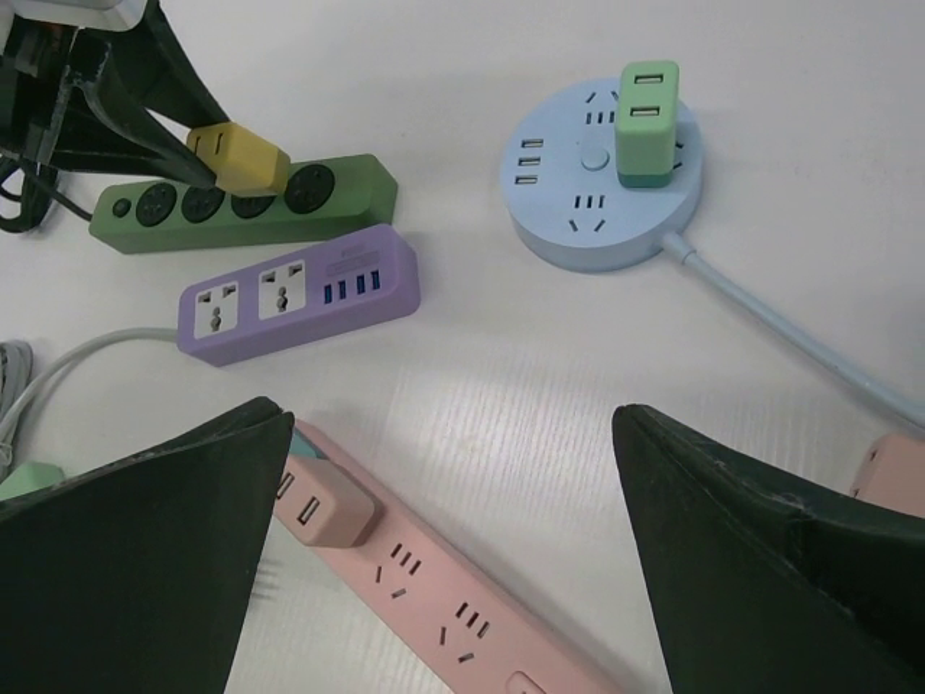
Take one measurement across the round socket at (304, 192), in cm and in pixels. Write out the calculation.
Physical size ≈ 3.6 cm
Endpoints: (289, 208), (329, 168)
Size in the image = sqrt((329 - 289)^2 + (208 - 168)^2) = 57 px
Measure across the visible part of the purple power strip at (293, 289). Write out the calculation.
Physical size ≈ 5.5 cm
Endpoints: (284, 257), (308, 342)
Size in the image = sqrt((308 - 284)^2 + (342 - 257)^2) = 88 px
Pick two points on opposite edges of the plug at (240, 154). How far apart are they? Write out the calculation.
Physical size ≈ 3.7 cm
Endpoints: (221, 188), (253, 133)
Size in the image = sqrt((253 - 221)^2 + (188 - 133)^2) = 64 px
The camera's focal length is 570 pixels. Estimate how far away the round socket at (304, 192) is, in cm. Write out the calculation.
Depth = focal length * physical size / size in the image = 570 * 3.6 / 57 = 36.0 cm
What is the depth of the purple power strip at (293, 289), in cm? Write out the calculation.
Depth = focal length * physical size / size in the image = 570 * 5.5 / 88 = 35.6 cm
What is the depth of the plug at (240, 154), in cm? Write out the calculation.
Depth = focal length * physical size / size in the image = 570 * 3.7 / 64 = 33.0 cm
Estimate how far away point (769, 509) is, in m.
0.077
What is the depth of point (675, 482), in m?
0.108
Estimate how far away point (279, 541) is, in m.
0.325
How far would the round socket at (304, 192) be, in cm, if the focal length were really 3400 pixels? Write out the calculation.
Depth = focal length * physical size / size in the image = 3400 * 3.6 / 57 = 214.7 cm
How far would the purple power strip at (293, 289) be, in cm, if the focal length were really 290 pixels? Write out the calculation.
Depth = focal length * physical size / size in the image = 290 * 5.5 / 88 = 18.1 cm
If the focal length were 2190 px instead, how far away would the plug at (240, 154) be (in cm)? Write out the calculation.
Depth = focal length * physical size / size in the image = 2190 * 3.7 / 64 = 126.6 cm
